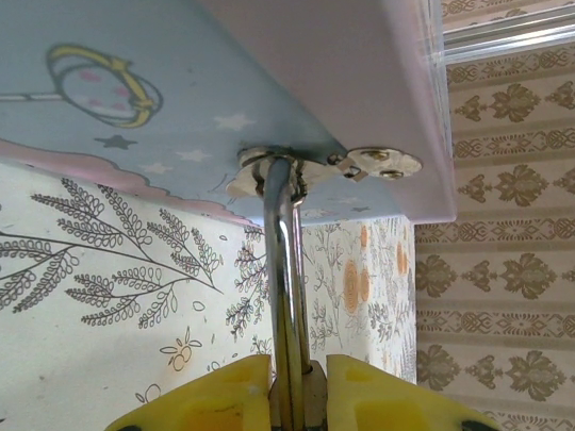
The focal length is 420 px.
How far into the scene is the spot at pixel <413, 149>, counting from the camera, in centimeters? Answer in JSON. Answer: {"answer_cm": 7.0}
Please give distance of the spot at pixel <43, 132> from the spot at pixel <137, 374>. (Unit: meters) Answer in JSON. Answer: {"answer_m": 0.070}
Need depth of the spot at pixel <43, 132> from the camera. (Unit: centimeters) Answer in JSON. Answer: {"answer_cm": 6.9}
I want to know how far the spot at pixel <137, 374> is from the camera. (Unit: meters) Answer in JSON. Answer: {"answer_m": 0.111}
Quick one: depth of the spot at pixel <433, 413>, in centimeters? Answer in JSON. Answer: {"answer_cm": 6.6}
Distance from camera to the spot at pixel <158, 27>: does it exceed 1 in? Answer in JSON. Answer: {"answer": true}
